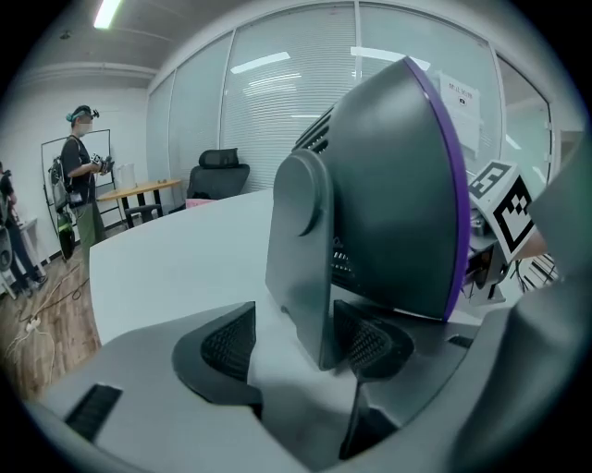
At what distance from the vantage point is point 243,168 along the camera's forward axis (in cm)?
94.3

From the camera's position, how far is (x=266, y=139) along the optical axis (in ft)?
2.90

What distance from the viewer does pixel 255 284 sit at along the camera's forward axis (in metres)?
0.15

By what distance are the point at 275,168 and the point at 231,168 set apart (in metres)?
0.34

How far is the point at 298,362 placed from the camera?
0.08 m

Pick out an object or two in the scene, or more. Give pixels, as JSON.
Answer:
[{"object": "person", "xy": [81, 176]}]

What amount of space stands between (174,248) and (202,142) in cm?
149.9

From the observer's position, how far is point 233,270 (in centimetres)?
16.8

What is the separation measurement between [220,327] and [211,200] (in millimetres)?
913

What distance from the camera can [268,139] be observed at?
880 mm

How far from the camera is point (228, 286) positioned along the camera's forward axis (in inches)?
5.61

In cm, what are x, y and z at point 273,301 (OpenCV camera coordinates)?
(-2.5, 6.7, 13.4)

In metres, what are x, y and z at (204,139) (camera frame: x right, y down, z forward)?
(-0.900, -0.952, 1.051)

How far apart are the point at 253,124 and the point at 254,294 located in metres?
1.20

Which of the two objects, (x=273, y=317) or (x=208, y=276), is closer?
(x=273, y=317)

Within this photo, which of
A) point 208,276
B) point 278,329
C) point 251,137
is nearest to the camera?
point 278,329

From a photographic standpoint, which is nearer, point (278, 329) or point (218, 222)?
point (278, 329)

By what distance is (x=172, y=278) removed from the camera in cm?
13.5
